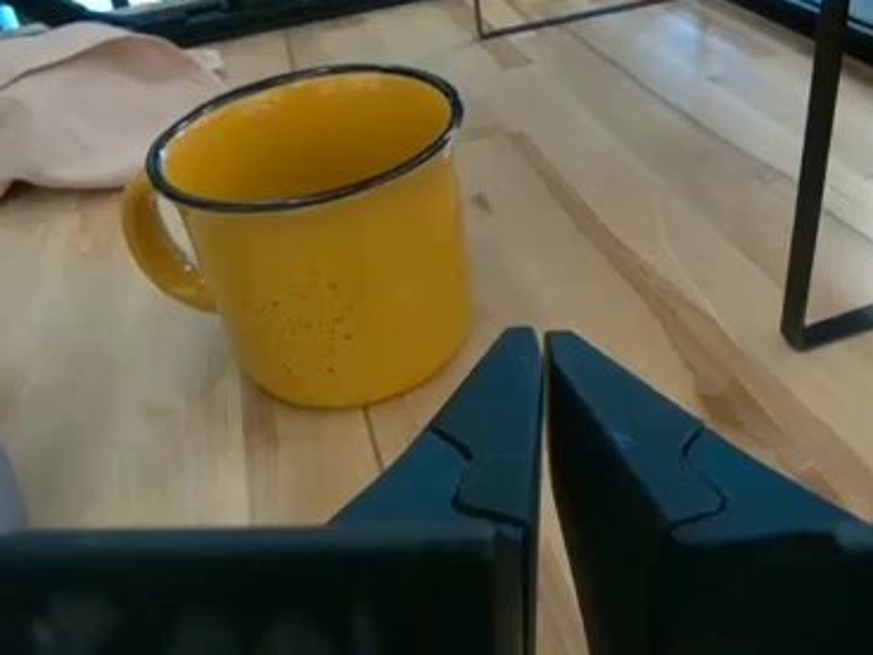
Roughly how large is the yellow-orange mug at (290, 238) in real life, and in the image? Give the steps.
Actual size ≈ 12.9 cm
Edges: (130, 247), (464, 230)
Size in the image = sqrt((464 - 130)^2 + (247 - 230)^2) = 334 px
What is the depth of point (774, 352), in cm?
30.0
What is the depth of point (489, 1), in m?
0.711
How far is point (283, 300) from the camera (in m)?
0.256
